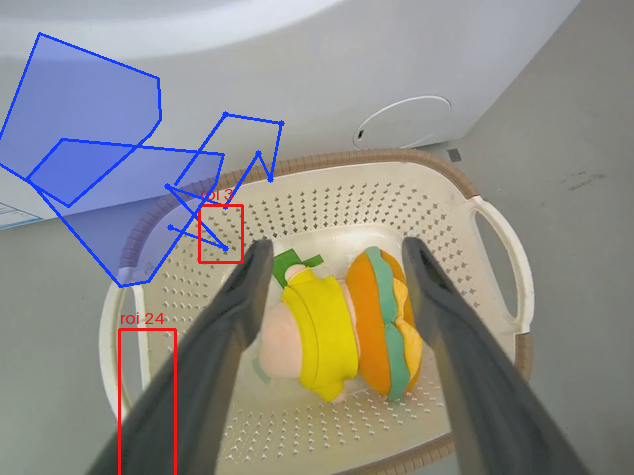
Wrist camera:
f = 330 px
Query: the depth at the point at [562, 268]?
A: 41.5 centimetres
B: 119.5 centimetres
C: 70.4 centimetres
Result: A: 41.5 centimetres
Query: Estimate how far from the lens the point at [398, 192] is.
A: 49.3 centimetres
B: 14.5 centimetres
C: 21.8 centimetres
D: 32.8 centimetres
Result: D: 32.8 centimetres
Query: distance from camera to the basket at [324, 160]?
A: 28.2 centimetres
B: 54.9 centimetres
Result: A: 28.2 centimetres
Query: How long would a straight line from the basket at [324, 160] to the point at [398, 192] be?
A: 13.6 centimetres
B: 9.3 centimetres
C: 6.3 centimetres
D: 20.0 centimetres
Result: B: 9.3 centimetres
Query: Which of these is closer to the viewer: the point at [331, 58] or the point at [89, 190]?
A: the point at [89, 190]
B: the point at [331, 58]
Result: B: the point at [331, 58]
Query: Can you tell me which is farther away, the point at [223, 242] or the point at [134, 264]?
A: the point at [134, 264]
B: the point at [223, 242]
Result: B: the point at [223, 242]
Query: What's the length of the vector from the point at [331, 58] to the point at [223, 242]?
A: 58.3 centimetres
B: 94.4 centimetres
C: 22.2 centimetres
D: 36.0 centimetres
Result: C: 22.2 centimetres
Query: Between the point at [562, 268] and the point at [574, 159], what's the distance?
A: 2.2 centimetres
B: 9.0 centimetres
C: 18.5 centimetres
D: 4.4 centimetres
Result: C: 18.5 centimetres
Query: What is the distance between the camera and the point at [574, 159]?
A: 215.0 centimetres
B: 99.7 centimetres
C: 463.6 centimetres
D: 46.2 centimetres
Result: D: 46.2 centimetres
